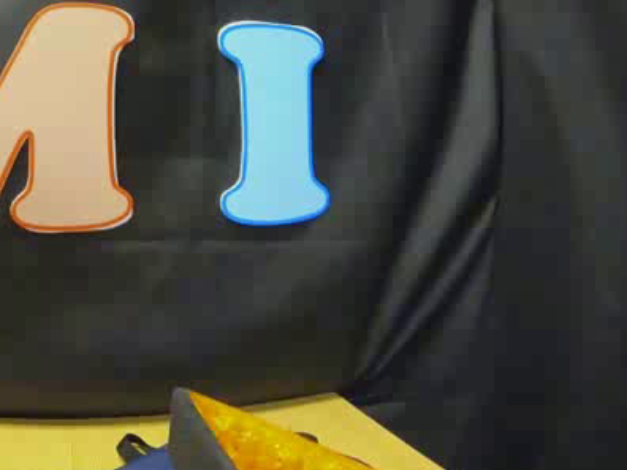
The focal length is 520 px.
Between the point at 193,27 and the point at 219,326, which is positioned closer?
the point at 193,27

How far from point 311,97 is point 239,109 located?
0.412 feet

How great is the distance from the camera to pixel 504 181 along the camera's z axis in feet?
3.355

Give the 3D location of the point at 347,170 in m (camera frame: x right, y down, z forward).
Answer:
(0.056, -0.110, 0.799)

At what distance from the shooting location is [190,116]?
0.639m

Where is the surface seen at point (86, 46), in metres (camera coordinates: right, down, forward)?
(-0.255, -0.257, 0.520)

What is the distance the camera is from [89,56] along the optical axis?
0.525 metres

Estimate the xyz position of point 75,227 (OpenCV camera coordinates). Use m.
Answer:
(-0.282, -0.008, 0.557)

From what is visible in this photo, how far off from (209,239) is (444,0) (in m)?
0.722

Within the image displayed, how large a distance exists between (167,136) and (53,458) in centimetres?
51.9

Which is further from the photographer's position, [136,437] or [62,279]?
[136,437]

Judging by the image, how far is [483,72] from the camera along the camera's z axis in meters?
0.996

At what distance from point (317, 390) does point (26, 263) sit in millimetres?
544

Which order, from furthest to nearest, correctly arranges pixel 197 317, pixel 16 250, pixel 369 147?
pixel 369 147 → pixel 197 317 → pixel 16 250

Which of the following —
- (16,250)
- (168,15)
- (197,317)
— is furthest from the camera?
(197,317)

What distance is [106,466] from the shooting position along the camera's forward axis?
0.590 metres

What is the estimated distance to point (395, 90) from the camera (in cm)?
85.0

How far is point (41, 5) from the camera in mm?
478

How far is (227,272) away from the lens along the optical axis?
0.703 meters

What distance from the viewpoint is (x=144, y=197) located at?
24.18 inches

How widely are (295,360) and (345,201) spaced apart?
0.288 metres

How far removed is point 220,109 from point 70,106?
0.696 ft

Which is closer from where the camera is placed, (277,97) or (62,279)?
(62,279)
